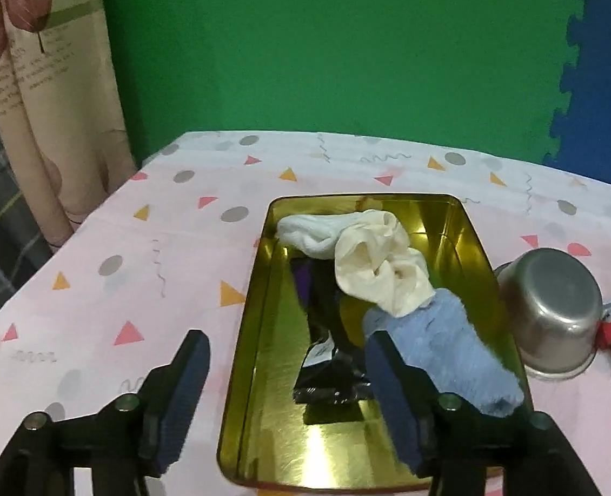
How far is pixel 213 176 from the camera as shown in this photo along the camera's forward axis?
0.43 meters

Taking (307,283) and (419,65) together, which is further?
(419,65)

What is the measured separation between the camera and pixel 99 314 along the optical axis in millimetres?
269

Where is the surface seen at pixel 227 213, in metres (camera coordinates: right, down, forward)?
(-0.086, -0.038, 0.364)

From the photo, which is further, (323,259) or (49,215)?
(49,215)

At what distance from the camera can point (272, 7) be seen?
0.39 metres

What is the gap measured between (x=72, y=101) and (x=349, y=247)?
1.547 ft

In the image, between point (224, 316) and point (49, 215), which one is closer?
point (224, 316)

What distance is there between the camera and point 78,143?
1.334 ft

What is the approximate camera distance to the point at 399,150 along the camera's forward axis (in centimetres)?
43.9

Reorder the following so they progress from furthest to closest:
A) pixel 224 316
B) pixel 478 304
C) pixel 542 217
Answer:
pixel 542 217 → pixel 224 316 → pixel 478 304

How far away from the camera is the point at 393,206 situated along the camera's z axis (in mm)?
295

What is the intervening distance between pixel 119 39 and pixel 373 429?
719 millimetres

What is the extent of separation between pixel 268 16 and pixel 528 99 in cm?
39.1

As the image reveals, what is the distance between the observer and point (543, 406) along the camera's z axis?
0.18m

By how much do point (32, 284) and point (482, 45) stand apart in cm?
64.4

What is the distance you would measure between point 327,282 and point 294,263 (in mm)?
53

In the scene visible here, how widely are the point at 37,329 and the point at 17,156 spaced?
0.29m

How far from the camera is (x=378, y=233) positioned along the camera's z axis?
20.0 centimetres

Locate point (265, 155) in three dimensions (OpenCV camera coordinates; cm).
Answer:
(-5.5, -13.1, 45.8)

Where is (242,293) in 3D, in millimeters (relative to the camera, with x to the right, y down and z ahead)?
(-54, 39, 282)

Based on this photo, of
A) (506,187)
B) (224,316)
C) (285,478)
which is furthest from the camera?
(506,187)

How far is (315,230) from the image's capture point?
241mm
